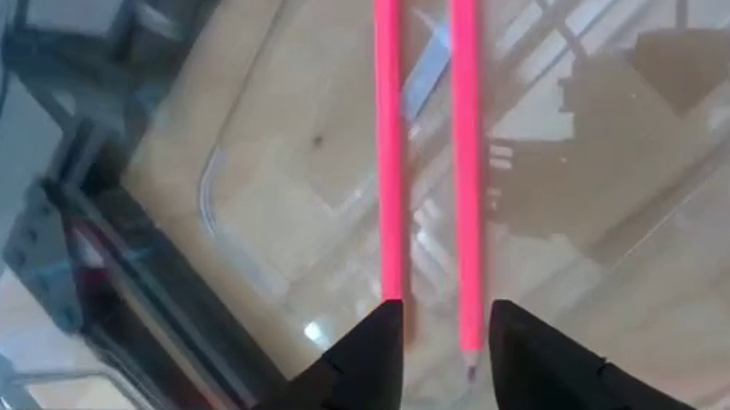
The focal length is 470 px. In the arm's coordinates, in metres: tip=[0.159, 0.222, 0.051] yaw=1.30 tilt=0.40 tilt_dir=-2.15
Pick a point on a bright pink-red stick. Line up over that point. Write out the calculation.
Bright pink-red stick: at (471, 283)
Spot straight below the gripper: (505, 256)
Offset right in the image ~ -0.012 m
Offset up in the image ~ -0.010 m
Image right, in the arm's axes = (cos(yaw), sin(yaw)) = (cos(1.30), sin(1.30)) = (0.267, 0.964)
Image up, in the arm's axes = (-sin(yaw), cos(yaw)) = (-0.964, 0.267)
Move = offset right * image right + offset up * image up = -0.012 * (0.267, 0.964) + (-0.010) * (-0.964, 0.267) = (0.006, -0.014) m
Target = tip + move = (0.159, 0.222) + (0.006, -0.014) = (0.165, 0.208) m
Length of the move = sqrt(0.006**2 + (-0.014)**2) = 0.015 m
Lined up to begin with (within 0.02 m)? 0.015 < 0.02, so yes
